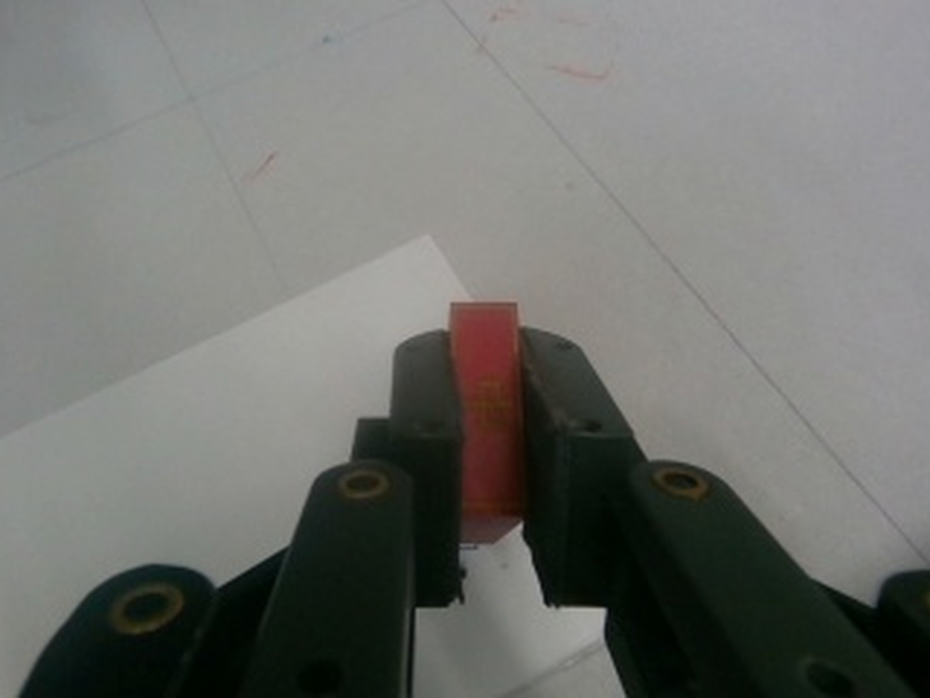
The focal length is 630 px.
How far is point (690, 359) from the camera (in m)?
0.152
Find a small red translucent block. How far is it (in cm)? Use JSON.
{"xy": [483, 330], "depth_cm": 10.7}
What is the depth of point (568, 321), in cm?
15.9
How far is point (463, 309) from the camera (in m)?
0.111
